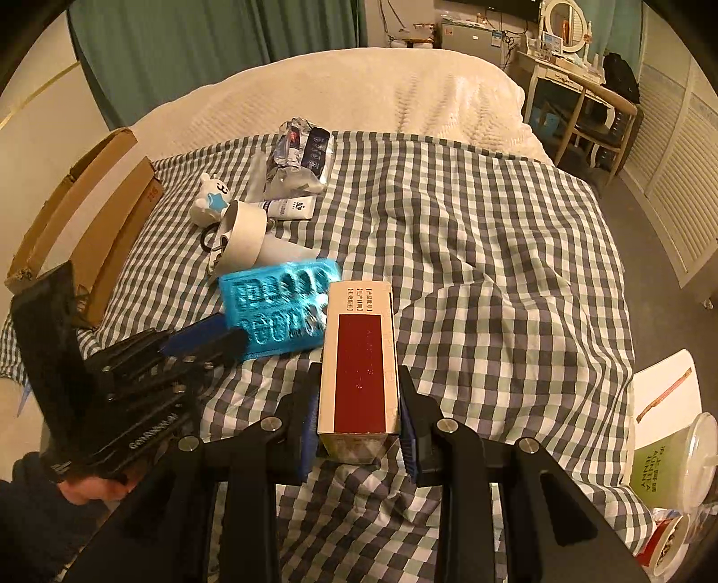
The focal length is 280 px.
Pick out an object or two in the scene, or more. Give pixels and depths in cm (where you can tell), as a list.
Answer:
- dark red panel [359, 350]: 10.2 cm
- pack [278, 310]: 18.6 cm
- white stool [664, 390]
- cardboard box [90, 215]
- checked blanket [494, 269]: 22.1 cm

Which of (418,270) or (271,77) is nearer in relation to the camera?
(418,270)

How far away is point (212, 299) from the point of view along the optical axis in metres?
0.24

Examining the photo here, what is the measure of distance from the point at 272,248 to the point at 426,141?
233 millimetres

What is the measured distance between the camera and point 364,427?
8.3 centimetres

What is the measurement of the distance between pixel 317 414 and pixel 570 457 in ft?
0.55

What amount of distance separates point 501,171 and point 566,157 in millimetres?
1948

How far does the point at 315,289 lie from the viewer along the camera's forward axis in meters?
0.19

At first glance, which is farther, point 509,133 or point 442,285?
point 509,133

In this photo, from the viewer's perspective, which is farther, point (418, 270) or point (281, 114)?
point (281, 114)

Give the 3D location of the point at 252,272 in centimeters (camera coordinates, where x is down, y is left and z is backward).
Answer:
(-2.0, 7.7, -18.8)

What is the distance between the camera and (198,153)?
1.201 ft

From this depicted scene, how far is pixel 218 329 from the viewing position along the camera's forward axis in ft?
0.61

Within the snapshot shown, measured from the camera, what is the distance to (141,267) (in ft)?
0.86

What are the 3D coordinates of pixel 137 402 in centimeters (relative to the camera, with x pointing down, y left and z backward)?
(5.3, 11.6, -10.2)

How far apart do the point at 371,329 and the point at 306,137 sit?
294mm

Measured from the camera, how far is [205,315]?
0.23 meters

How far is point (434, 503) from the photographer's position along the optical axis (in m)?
0.13
